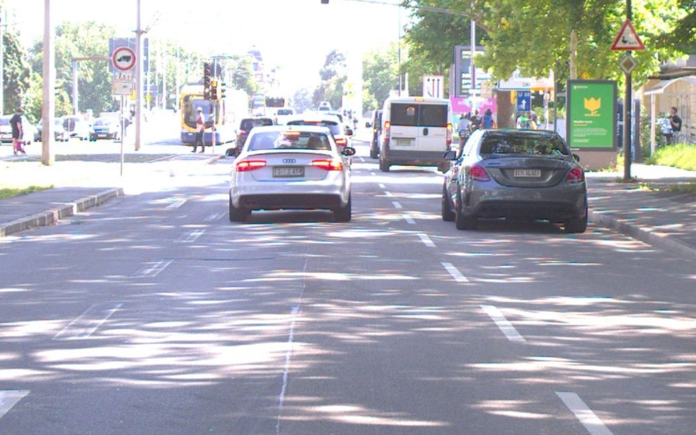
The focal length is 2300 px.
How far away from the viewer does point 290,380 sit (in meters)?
13.4

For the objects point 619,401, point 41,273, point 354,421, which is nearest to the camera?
point 354,421

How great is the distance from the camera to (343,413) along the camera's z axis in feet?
39.3

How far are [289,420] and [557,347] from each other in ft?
15.3

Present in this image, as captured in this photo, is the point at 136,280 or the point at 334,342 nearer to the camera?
the point at 334,342

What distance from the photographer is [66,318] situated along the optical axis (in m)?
17.7

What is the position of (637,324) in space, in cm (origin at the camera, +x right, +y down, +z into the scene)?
(224, 82, 1788)

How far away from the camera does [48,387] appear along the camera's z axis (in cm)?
1312

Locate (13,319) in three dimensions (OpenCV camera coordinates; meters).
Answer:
(-2.60, 0.78, 17.94)

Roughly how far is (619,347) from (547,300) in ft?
13.9

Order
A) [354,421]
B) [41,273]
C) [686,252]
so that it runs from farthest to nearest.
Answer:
[686,252]
[41,273]
[354,421]

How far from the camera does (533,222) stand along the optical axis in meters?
31.9

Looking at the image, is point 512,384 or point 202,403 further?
point 512,384

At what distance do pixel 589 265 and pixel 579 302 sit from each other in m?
5.49

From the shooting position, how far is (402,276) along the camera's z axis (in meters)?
23.0

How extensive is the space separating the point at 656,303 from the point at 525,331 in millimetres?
3568

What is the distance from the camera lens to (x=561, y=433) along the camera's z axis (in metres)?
11.4

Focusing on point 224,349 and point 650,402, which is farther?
point 224,349

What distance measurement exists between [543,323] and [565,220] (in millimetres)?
14170

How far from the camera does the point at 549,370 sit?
1432 centimetres

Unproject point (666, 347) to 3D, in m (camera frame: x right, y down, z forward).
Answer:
(2.22, 0.90, 16.11)

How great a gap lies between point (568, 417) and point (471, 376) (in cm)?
189

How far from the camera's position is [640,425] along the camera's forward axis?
11876 mm
